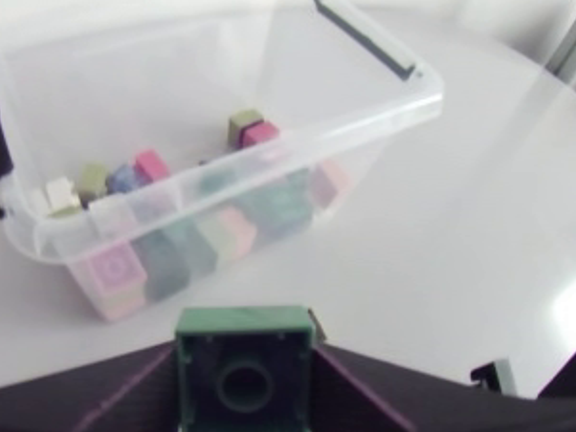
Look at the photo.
Operator: I'd like the distance from the camera to the green brick located at (247, 379). [mm] A rough figure will do. Leave out the unit.
Robot: 93
Operator: Please tell me the depth of the point at (226, 203) as seen from the camera. [mm] A rough figure will do. Leave out the unit.
Robot: 243
Operator: So how far is the point at (226, 203) from the point at (523, 161) in mm? A rough figure will do. Leave out the unit.
Robot: 507
Operator: How much is the distance from the green brick located at (247, 379) to the point at (550, 83) in mm? A rough figure will do. Leave out the unit.
Robot: 957
Operator: What's the depth of the point at (523, 161) in this frame in mm? A rough figure will do. Leave out the unit.
Robot: 568
Operator: Let me know the depth of the point at (523, 239). [mm] A rough figure will do. Leave out the unit.
Robot: 473
Operator: the point at (142, 362) vs the point at (550, 83), which is further away
Robot: point at (550, 83)
